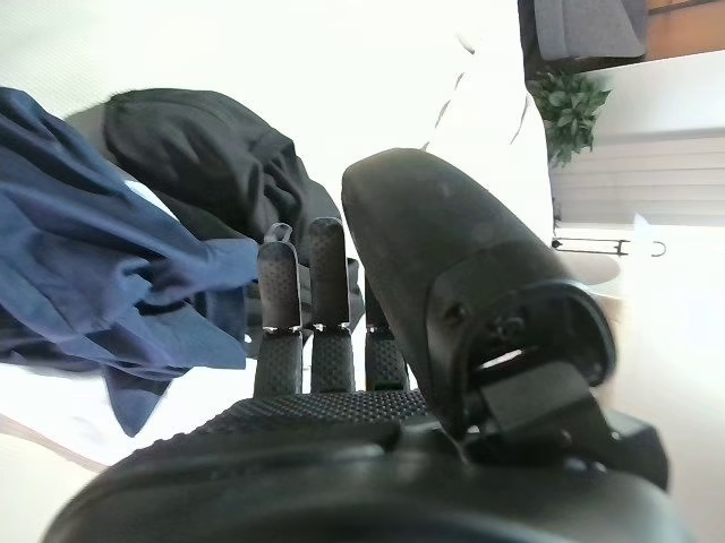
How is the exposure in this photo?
The photo is very bright, with the white areas looking washed out.
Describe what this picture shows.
A black robotic hand reaches over a white surface with dark blue and black fabric on it, with a green leafy plant and a white wall in the background.
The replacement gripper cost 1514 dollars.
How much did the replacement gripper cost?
1514 dollars
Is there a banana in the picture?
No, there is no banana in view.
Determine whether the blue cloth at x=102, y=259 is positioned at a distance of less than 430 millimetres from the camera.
yes
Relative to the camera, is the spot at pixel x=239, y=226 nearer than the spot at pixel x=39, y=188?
no
